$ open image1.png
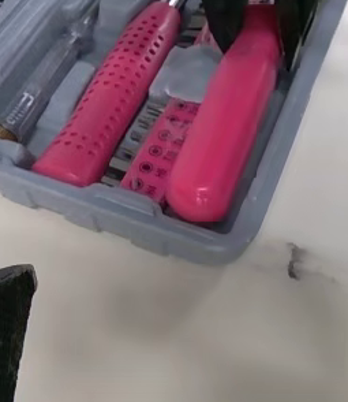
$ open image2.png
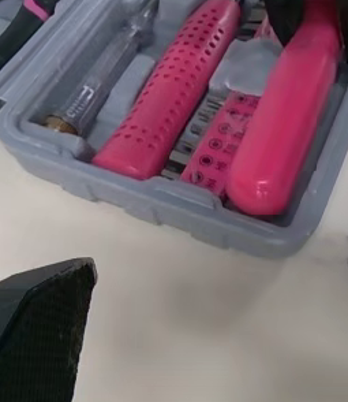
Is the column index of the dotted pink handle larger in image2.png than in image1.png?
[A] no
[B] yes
[B]
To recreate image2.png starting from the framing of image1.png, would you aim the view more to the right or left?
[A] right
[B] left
[B]
